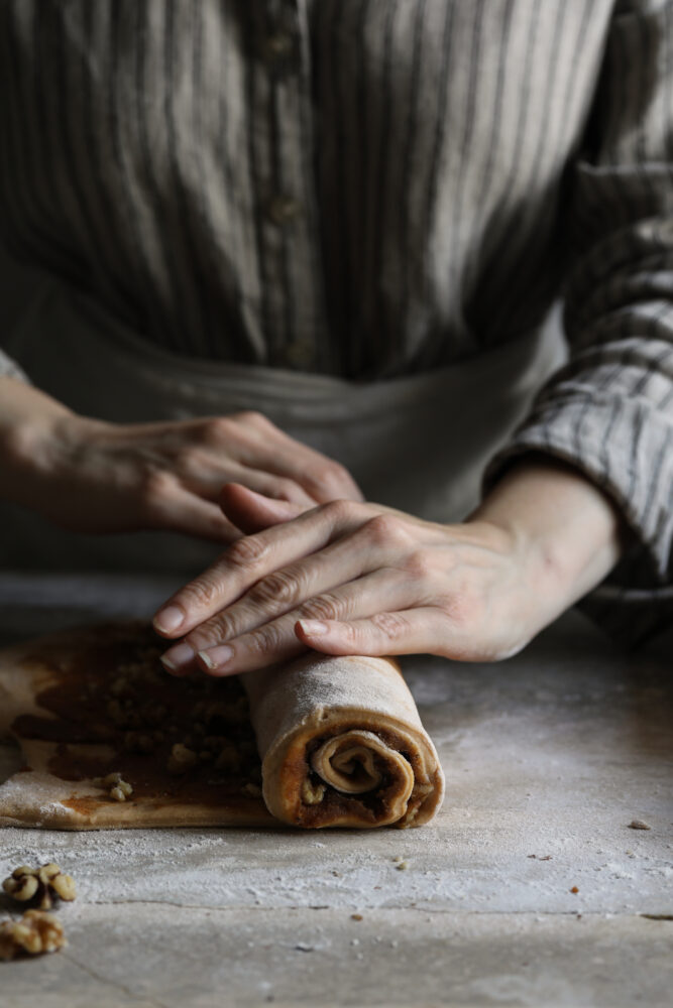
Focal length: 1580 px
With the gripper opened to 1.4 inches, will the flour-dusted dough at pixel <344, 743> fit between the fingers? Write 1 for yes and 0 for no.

0

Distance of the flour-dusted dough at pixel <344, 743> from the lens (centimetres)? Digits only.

60.5

